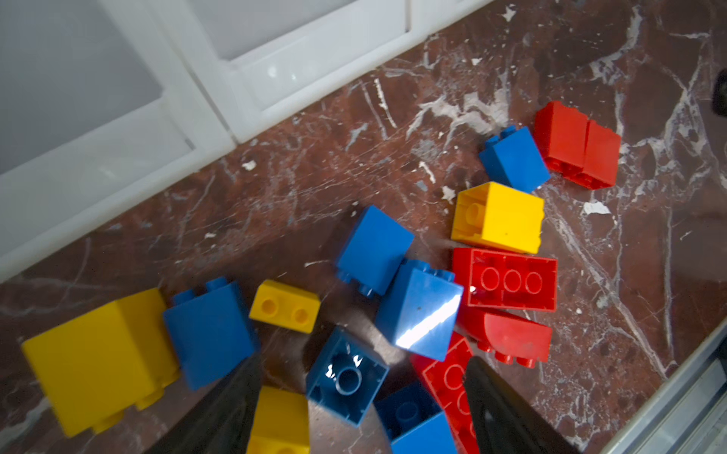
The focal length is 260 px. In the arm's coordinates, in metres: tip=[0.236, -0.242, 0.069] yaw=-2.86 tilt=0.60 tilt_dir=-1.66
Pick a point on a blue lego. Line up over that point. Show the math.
Blue lego: at (349, 371)
Spot straight below the gripper: (343, 334)
Error right in the image ≈ 0.004 m
Error up in the image ≈ -0.020 m
Image right, in the arm's axes = (cos(yaw), sin(yaw)) = (cos(-2.86), sin(-2.86)) = (-0.961, -0.278)
Image up, in the arm's axes = (-sin(yaw), cos(yaw)) = (0.278, -0.961)
Move = error right × image right + error up × image up = 0.004 × (-0.961, -0.278) + (-0.020) × (0.278, -0.961) = (-0.009, 0.018) m
Target = tip + move = (0.236, -0.242) + (-0.009, 0.018) = (0.227, -0.224) m
Distance to move = √((-0.009)² + 0.018²) = 0.02012 m
Already lined up (within 0.02 m)? 0.02012 ≥ 0.02, so no
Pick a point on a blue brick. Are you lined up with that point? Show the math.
Blue brick: at (420, 303)
Spot straight below the gripper: (343, 334)
Error right in the image ≈ 0.039 m
Error up in the image ≈ 0.015 m
Image right, in the arm's axes = (cos(yaw), sin(yaw)) = (cos(-2.86), sin(-2.86)) = (-0.961, -0.278)
Image up, in the arm's axes = (-sin(yaw), cos(yaw)) = (0.278, -0.961)
Move = error right × image right + error up × image up = 0.039 × (-0.961, -0.278) + 0.015 × (0.278, -0.961) = (-0.033, -0.025) m
Target = tip + move = (0.236, -0.242) + (-0.033, -0.025) = (0.203, -0.267) m
Distance to move = √((-0.033)² + (-0.025)²) = 0.041 m
Lined up (within 0.02 m)? 0.041 ≥ 0.02, so no
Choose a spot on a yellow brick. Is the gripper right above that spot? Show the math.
Yellow brick: at (104, 364)
Spot straight below the gripper: (343, 334)
Error right in the image ≈ -0.101 m
Error up in the image ≈ -0.002 m
Image right, in the arm's axes = (cos(yaw), sin(yaw)) = (cos(-2.86), sin(-2.86)) = (-0.961, -0.278)
Image up, in the arm's axes = (-sin(yaw), cos(yaw)) = (0.278, -0.961)
Move = error right × image right + error up × image up = -0.101 × (-0.961, -0.278) + (-0.002) × (0.278, -0.961) = (0.097, 0.030) m
Target = tip + move = (0.236, -0.242) + (0.097, 0.030) = (0.333, -0.212) m
Distance to move = √(0.097² + 0.030²) = 0.102 m
Lined up (within 0.02 m)? 0.102 ≥ 0.02, so no
